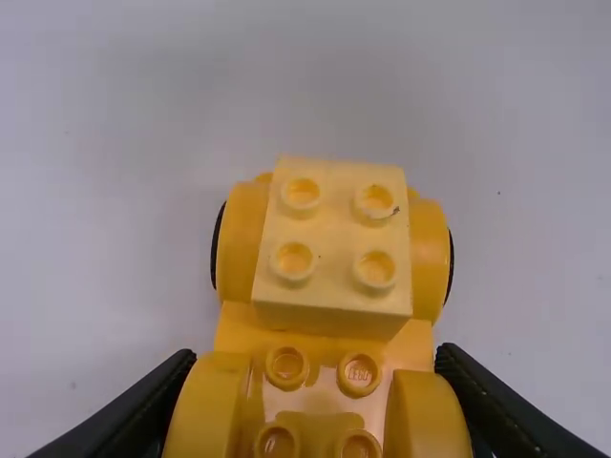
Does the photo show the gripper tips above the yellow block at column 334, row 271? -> No.
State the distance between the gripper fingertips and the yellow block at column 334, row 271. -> Around 0.033 m, I'd say.
